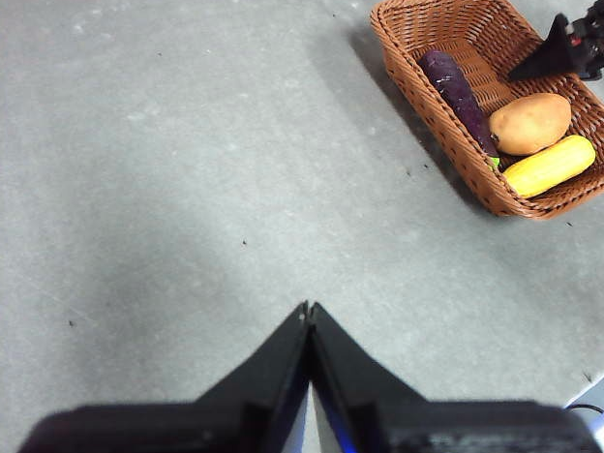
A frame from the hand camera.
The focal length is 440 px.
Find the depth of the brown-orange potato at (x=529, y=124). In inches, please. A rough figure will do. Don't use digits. seventeen inches
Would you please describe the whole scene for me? A brown woven basket sits on a mostly bare grey surface, holding a dark purple eggplant, a tan potato-like item and a yellow oblong vegetable. A second black gripper reaches into the basket from the upper right. The dark, blurry fingers of the camera's own gripper are visible at the bottom.
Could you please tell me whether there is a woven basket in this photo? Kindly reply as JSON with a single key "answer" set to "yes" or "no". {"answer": "yes"}
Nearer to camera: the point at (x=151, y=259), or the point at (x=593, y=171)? the point at (x=151, y=259)
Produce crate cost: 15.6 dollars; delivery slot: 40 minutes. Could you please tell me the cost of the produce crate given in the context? 15.6 dollars
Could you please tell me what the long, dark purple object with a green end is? It appears to be an eggplant.
